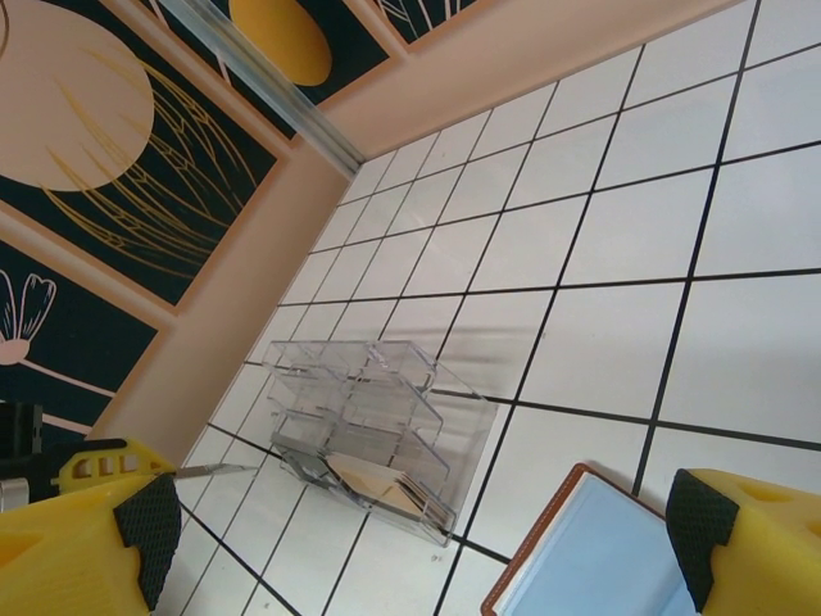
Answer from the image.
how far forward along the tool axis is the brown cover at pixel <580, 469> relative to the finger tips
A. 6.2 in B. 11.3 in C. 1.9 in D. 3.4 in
A. 6.2 in
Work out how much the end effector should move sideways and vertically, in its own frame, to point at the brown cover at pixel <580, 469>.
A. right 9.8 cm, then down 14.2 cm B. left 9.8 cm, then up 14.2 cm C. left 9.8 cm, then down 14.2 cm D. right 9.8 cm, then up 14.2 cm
A. right 9.8 cm, then down 14.2 cm
